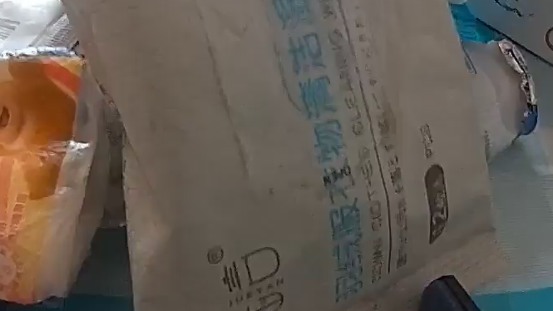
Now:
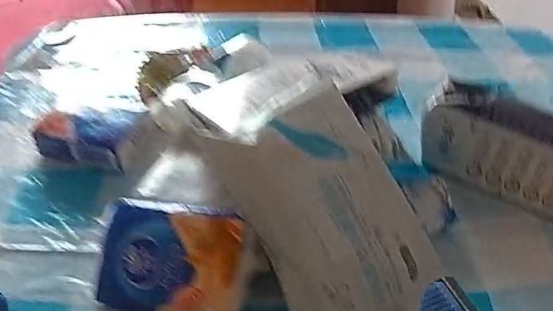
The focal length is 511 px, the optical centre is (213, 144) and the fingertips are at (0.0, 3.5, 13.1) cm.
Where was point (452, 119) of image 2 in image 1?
out of view
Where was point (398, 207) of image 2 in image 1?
[446, 71]
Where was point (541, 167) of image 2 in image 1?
out of view
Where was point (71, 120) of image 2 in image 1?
out of view
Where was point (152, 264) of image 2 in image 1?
out of view
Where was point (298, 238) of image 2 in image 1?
[181, 119]
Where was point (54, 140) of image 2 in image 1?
out of view
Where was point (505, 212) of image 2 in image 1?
out of view
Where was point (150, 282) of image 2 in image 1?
out of view
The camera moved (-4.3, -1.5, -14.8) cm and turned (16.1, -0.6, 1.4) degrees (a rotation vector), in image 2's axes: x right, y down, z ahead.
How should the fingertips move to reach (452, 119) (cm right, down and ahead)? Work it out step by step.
In image 1: out of view, so can't triangulate
Depth: about 29.4 cm
Right of the camera: about 15.0 cm
Down from the camera: about -1.6 cm
Offset = (right, down, depth) - fingertips = (15.0, -1.6, 29.4) - (0.0, 3.5, 13.1) = (15.0, -5.1, 16.3) cm
Between the fingers? no
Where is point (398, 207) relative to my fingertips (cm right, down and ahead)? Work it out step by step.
In image 1: (446, 71)
Lens distortion: significant, but it mostly cancels in the depth
With the camera's turn undone = (446, 71) rotated by (-16.1, 0.6, -1.4) degrees = (452, 210)
Parallax in x = 452 - 398 = 54 px
Pixels from centre = 452 - 213 = 239 px
Depth = (focal length * move right - pixels from centre * move ahead) / parallax = (511 * (-4.3) - 239 * (-14.8)) / 54 = (-2197.3 - (-3537.2)) / 54 = 1339.9 / 54 = 24.8 cm
Right of the camera: about 9.5 cm
Down from the camera: about 3.2 cm
Offset = (right, down, depth) - fingertips = (9.5, 3.2, 24.8) - (0.0, 3.5, 13.1) = (9.5, -0.3, 11.7) cm
Between the fingers? no
